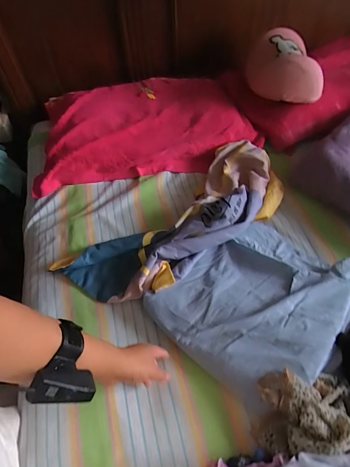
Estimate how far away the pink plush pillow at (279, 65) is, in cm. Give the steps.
Edge pixels: (244, 71), (322, 71)
Actual size ≈ 23.6 cm
Apparent size = 322 − 244 = 78 px
Focal length ≈ 310 px
Distance = focal length × actual size / apparent size = 310 × 23.6 / 78 = 93.8 cm
